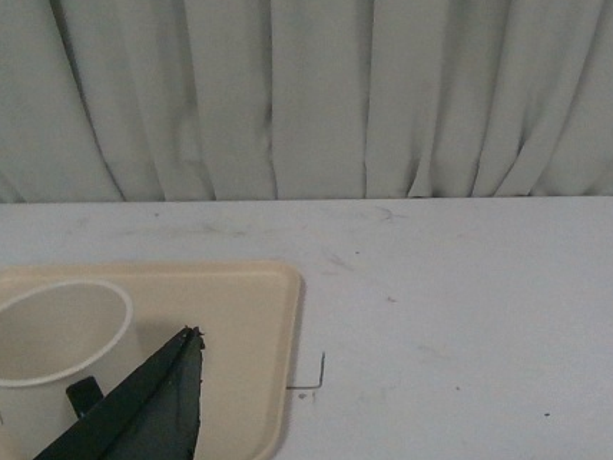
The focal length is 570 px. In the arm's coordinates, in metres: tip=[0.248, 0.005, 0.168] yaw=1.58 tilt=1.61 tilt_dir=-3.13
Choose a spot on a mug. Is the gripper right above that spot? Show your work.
Mug: at (43, 347)
Going straight down, the gripper lands: below the picture
Gap right in the picture ≈ -0.238 m
Gap up in the picture ≈ 0.225 m
Picture right, in the arm's axes = (cos(yaw), sin(yaw)) = (cos(1.58), sin(1.58)) = (-0.009, 1.000)
Picture up, in the arm's axes = (-sin(yaw), cos(yaw)) = (-1.000, -0.009)
Move = gap right × picture right + gap up × picture up = -0.238 × (-0.009, 1.000) + 0.225 × (-1.000, -0.009) = (-0.223, -0.240) m
Target = tip + move = (0.248, 0.005) + (-0.223, -0.240) = (0.025, -0.235) m
Length of the move = √((-0.223)² + (-0.240)²) = 0.328 m
Lined up (within 0.02 m)? 0.328 ≥ 0.02, so no
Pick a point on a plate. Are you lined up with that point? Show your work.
Plate: at (252, 354)
Going straight down, the gripper lands: below the picture
Gap right in the picture ≈ -0.103 m
Gap up in the picture ≈ 0.267 m
Picture right, in the arm's axes = (cos(yaw), sin(yaw)) = (cos(1.58), sin(1.58)) = (-0.009, 1.000)
Picture up, in the arm's axes = (-sin(yaw), cos(yaw)) = (-1.000, -0.009)
Move = gap right × picture right + gap up × picture up = -0.103 × (-0.009, 1.000) + 0.267 × (-1.000, -0.009) = (-0.266, -0.105) m
Target = tip + move = (0.248, 0.005) + (-0.266, -0.105) = (-0.018, -0.100) m
Length of the move = √((-0.266)² + (-0.105)²) = 0.286 m
Lined up (within 0.02 m)? 0.286 ≥ 0.02, so no
